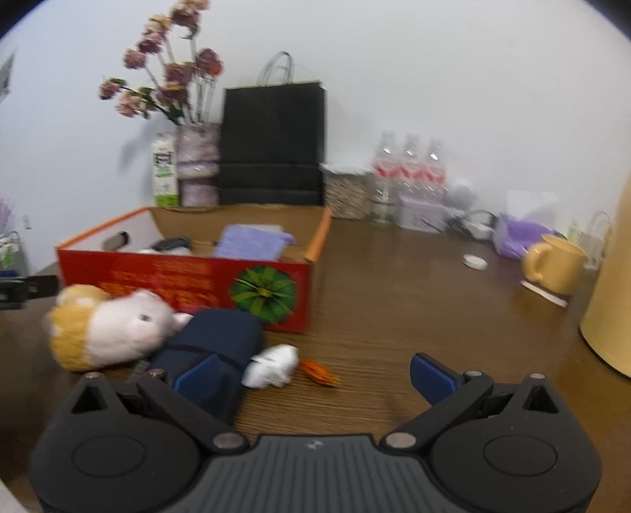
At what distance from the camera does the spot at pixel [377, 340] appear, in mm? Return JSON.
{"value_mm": 265}
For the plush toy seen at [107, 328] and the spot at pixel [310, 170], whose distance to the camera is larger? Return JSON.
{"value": "spot at pixel [310, 170]"}
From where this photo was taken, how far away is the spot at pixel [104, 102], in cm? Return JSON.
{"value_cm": 70.5}
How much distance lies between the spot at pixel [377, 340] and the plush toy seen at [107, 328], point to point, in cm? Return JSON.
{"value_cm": 23.4}
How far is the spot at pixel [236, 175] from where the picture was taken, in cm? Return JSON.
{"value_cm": 66.7}
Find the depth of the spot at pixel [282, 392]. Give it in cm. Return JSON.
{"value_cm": 20.4}
